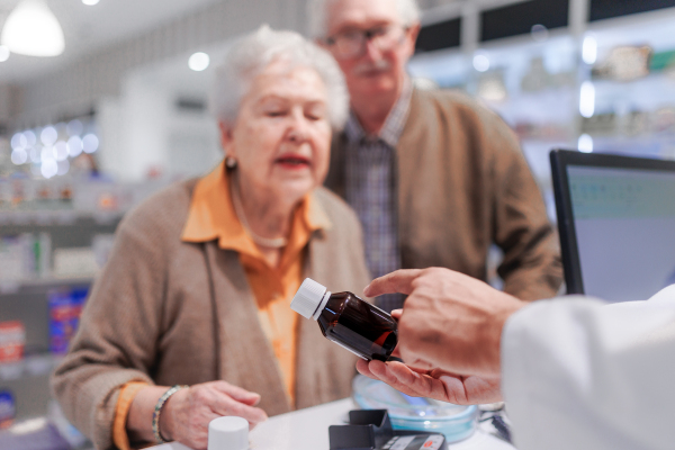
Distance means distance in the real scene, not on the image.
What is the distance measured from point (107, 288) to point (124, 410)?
0.92ft

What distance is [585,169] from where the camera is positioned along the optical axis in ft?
2.98

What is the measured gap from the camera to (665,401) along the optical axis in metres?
0.47

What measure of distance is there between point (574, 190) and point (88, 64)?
9924 millimetres

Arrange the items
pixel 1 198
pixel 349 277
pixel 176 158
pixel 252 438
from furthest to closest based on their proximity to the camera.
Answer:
pixel 176 158, pixel 1 198, pixel 349 277, pixel 252 438

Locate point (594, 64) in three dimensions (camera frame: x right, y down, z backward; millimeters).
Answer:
(1671, -1042, -3223)

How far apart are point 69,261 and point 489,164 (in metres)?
2.82

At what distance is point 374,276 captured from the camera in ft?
5.46

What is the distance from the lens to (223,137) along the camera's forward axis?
4.43 feet

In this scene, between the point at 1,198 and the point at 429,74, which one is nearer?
the point at 1,198

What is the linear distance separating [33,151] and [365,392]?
1161cm

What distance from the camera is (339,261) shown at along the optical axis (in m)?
1.42

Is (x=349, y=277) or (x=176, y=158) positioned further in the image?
(x=176, y=158)

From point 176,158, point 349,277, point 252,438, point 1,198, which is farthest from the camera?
point 176,158

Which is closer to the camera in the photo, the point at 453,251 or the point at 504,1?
the point at 453,251

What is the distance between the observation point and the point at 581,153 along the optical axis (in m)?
0.90

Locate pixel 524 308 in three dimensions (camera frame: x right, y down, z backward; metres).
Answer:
(0.19, 0.09, -0.51)

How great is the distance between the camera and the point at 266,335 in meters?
1.19

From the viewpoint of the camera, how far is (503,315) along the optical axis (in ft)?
1.70

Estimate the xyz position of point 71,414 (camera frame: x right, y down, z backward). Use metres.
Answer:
(-0.59, 0.42, -1.10)

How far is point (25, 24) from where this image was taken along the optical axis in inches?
92.0

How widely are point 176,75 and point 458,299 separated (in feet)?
28.7

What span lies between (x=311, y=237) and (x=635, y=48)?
2813mm
